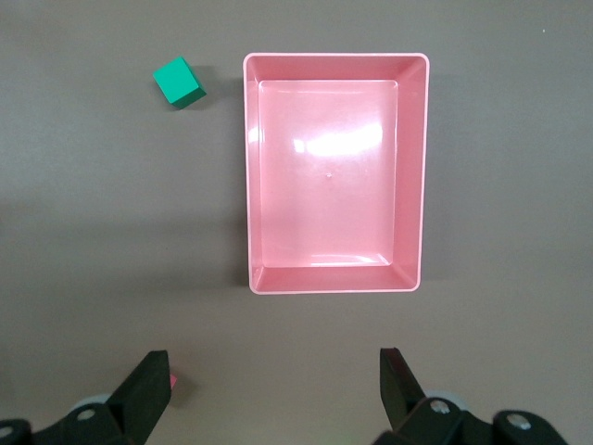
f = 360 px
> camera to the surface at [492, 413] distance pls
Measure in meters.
I'd say 0.65m.
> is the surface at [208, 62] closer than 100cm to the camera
yes
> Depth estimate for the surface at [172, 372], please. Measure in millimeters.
Around 621mm.
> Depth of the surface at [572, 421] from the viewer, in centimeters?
That's 65cm.
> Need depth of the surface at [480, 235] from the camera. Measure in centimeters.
I'd estimate 59cm.
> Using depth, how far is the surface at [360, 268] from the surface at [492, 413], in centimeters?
Roughly 37cm.
